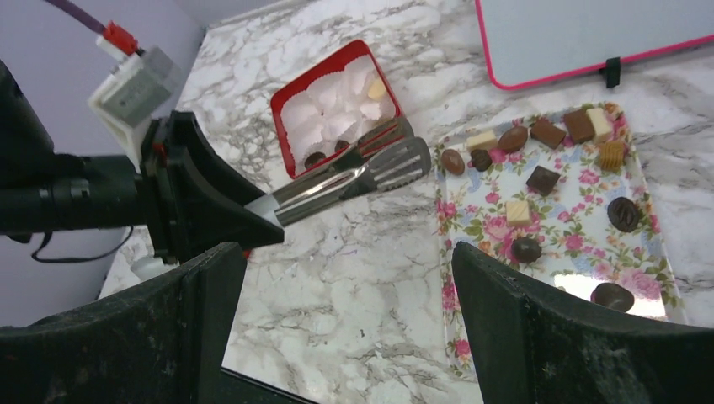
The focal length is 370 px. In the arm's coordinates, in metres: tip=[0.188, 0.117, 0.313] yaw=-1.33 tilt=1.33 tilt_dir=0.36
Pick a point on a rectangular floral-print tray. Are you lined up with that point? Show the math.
Rectangular floral-print tray: at (594, 254)
Going straight down, the gripper lands at: (477, 325)
Offset right in the image ~ 0.126 m
Offset up in the image ~ 0.063 m
Image right, in the arm's axes = (cos(yaw), sin(yaw)) = (cos(-1.33), sin(-1.33)) = (0.238, -0.971)
Image up, in the arm's axes = (-sin(yaw), cos(yaw)) = (0.971, 0.238)
Move = offset right * image right + offset up * image up = 0.126 * (0.238, -0.971) + 0.063 * (0.971, 0.238) = (0.091, -0.107) m
Target = tip + move = (0.188, 0.117) + (0.091, -0.107) = (0.279, 0.010) m
Length of the move = sqrt(0.091**2 + (-0.107)**2) = 0.140 m
Lined up (within 0.02 m)? 0.140 >= 0.02, so no
